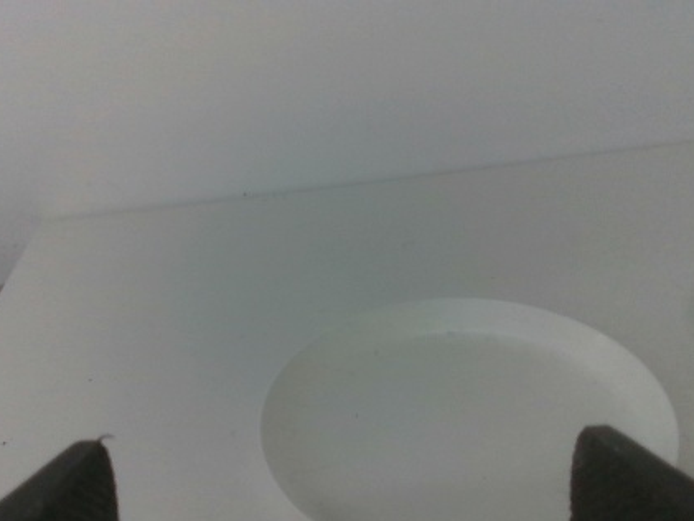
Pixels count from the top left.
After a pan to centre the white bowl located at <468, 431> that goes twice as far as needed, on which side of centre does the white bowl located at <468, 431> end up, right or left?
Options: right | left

left

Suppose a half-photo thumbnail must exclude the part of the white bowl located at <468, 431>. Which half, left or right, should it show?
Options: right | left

left

